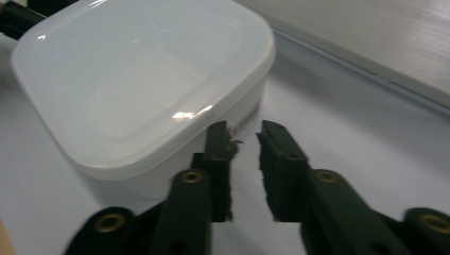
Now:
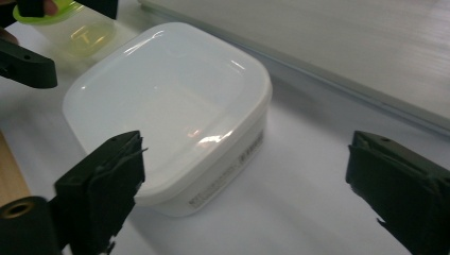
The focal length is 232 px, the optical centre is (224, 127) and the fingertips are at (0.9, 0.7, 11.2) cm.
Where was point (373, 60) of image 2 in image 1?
[380, 34]
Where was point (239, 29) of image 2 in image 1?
out of view
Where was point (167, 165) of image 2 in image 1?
[139, 132]
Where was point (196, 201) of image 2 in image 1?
[175, 180]
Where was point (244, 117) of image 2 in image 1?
[237, 82]
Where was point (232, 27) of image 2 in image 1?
out of view
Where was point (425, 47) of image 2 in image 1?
[436, 24]
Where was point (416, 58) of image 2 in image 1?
[427, 35]
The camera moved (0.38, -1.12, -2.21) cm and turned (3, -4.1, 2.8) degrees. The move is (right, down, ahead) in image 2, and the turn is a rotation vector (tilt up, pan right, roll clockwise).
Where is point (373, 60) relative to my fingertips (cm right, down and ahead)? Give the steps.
Match in image 1: (380, 34)
Lens distortion: small
Without the rotation = (380, 34) rotated by (-3, 4.1, -2.8) degrees = (397, 35)
Disparity in y = 35 - 60 = -25 px
Pixels from centre = 35 - 127 = -92 px
Depth = (focal length · move down - pixels from centre · move ahead) / disparity = (232 · (-1.12) - (-92) · (-2.21)) / (-25) = (-259.84 - 203.32) / (-25) = -463.16 / (-25) = 18.5 cm
Right of the camera = (x - centre x) · depth / focal length = (373 - 224) · 18.5 / 232 = 11.9 cm
Down from the camera = (y - centre y) · depth / focal length = (60 - 127) · 18.5 / 232 = -5.3 cm
Offset = (right, down, depth) - fingertips = (11.9, -5.3, 18.5) - (0.9, 0.7, 11.2) = (11.0, -6.0, 7.3) cm
Between the fingers? no
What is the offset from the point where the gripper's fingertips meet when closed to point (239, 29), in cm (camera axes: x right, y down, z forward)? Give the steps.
Match in image 1: out of view, so can't triangulate
Depth by eye ≈ 24.4 cm
Right of the camera = (x - centre x) · depth / focal length = (239 - 224) · 24.4 / 232 = 1.6 cm
Down from the camera = (y - centre y) · depth / focal length = (29 - 127) · 24.4 / 232 = -10.3 cm
Offset = (right, down, depth) - fingertips = (1.6, -10.3, 24.4) - (0.9, 0.7, 11.2) = (0.7, -11.0, 13.2) cm
Between the fingers? no
